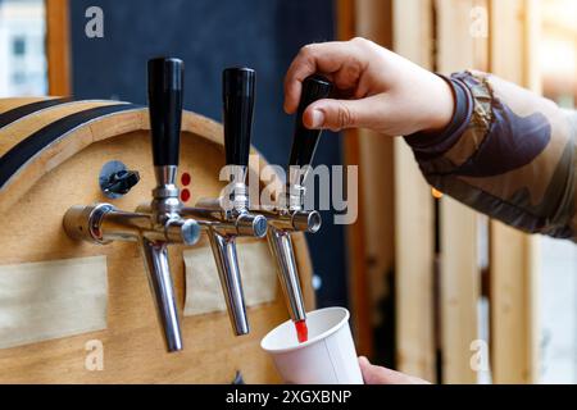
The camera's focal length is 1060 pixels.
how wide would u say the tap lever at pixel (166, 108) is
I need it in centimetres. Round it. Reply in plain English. Just about 3 centimeters.
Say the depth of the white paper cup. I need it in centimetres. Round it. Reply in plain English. Somewhere near 91 centimeters.
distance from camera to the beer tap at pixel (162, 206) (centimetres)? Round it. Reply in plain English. About 89 centimeters.
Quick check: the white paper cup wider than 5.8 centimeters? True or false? true
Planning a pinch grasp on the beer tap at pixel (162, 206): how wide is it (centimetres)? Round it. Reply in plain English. Close to 11 centimeters.
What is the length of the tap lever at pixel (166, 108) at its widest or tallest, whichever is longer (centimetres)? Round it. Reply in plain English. That's around 9 centimeters.
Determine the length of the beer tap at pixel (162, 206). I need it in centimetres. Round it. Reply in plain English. Roughly 24 centimeters.
